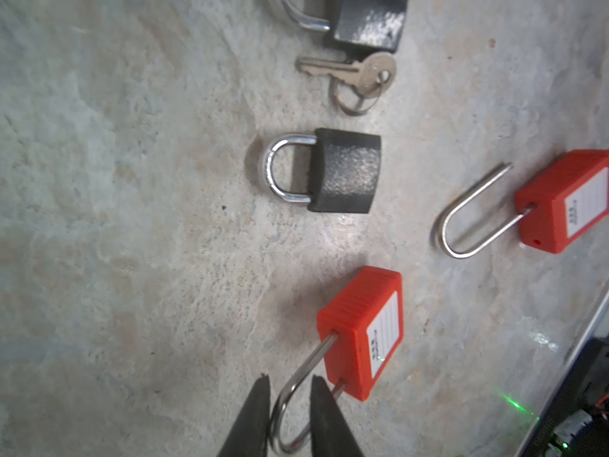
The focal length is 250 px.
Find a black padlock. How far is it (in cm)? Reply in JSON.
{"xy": [346, 153], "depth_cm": 10.3}
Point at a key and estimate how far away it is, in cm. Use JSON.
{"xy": [369, 75], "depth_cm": 10.5}
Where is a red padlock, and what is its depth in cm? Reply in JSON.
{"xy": [362, 319], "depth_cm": 10.4}
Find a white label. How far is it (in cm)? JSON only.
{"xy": [585, 203], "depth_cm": 14.5}
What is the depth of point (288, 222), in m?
0.118
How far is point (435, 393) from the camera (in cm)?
19.4
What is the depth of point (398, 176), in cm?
12.8
